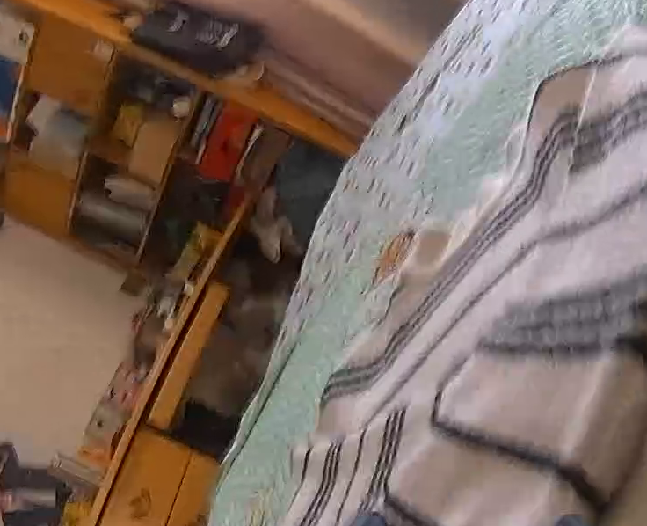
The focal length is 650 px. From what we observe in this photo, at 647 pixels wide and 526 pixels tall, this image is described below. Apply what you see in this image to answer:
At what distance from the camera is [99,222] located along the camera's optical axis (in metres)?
2.535

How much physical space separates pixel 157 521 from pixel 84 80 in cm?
150.1

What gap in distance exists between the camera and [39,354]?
7.416ft

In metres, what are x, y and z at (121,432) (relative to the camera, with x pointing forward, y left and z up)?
(1.640, 0.544, -0.418)

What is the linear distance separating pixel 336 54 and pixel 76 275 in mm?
1330

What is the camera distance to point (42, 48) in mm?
2126

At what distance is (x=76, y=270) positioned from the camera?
101.91 inches

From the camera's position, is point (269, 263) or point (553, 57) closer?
point (553, 57)

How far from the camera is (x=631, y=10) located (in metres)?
0.330

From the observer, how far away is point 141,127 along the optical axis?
227.3 cm

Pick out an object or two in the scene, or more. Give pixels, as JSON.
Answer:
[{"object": "sweater", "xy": [611, 362]}]

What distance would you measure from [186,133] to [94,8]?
591 mm

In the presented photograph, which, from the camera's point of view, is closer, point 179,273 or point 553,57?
point 553,57

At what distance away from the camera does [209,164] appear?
2310mm

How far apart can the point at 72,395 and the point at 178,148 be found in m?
0.929

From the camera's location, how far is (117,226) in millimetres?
2524

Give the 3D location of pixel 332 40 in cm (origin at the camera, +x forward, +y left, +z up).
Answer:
(215.9, -0.5, 75.4)
